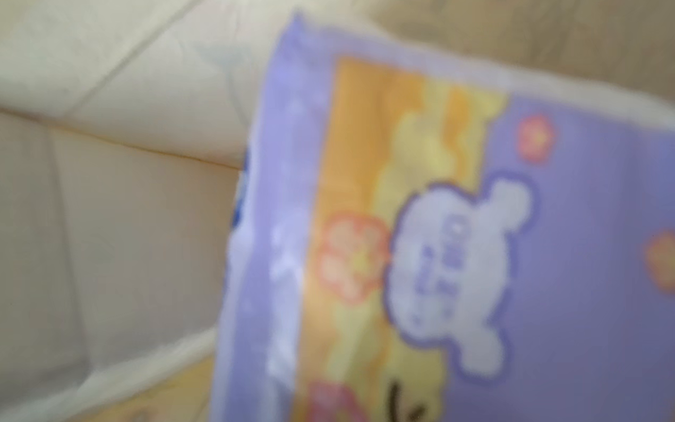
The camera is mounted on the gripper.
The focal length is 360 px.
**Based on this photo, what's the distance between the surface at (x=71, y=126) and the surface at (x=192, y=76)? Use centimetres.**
3 centimetres.

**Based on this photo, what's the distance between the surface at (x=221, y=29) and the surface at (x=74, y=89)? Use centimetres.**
4 centimetres.

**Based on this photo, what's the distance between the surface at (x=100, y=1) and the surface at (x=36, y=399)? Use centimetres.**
8 centimetres.

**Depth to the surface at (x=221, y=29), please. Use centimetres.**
9 centimetres.

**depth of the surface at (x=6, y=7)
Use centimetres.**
7 centimetres.

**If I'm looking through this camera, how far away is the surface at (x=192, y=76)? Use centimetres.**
10 centimetres.

